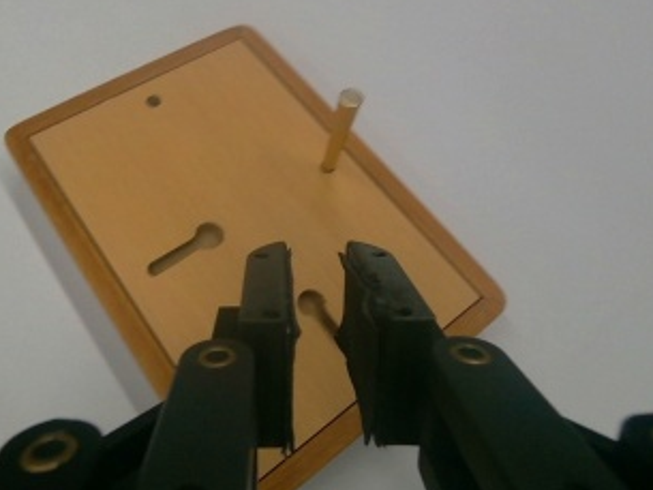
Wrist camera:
Locate an upright brass peg with one point.
Answer: (341, 129)
